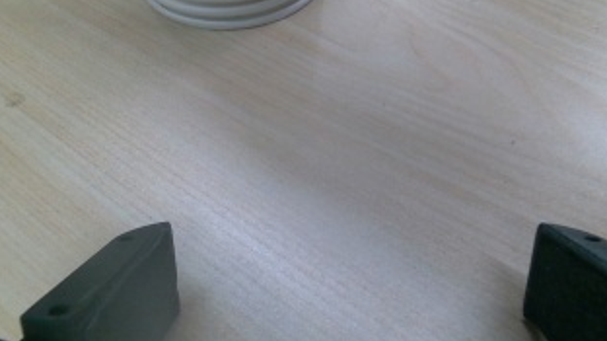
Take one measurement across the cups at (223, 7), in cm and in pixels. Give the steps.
Real size ≈ 5.3 cm
Opposite edges: (154, 7), (302, 7)
Apparent size = 302 - 154 = 148 px
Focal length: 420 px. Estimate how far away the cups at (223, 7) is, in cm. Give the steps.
Depth = focal length * real size / apparent size = 420 * 5.3 / 148 = 15.0 cm
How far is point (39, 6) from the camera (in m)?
0.15
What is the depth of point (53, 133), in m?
0.13
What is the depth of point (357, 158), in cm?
12.1
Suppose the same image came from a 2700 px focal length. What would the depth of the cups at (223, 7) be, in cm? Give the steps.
Depth = focal length * real size / apparent size = 2700 * 5.3 / 148 = 96.7 cm
